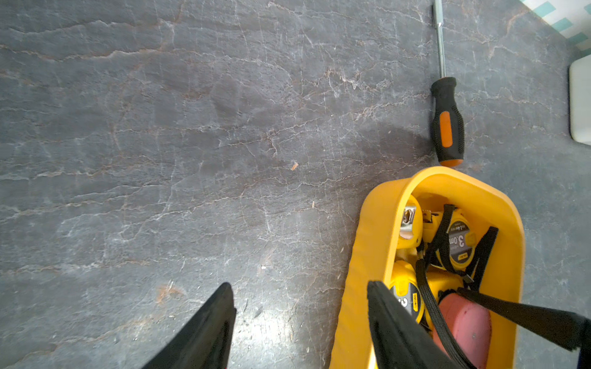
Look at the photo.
[request] Which way is the screwdriver at <445, 121> from the gripper, left or right? Format: JSON
[reply] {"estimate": "right"}
[request] Along the line the hand is pointing, how far ahead of the fingertips does the screwdriver at <445, 121> lie (centimeters)? Roughly is fine. Format: JSON
[reply] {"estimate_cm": 17}
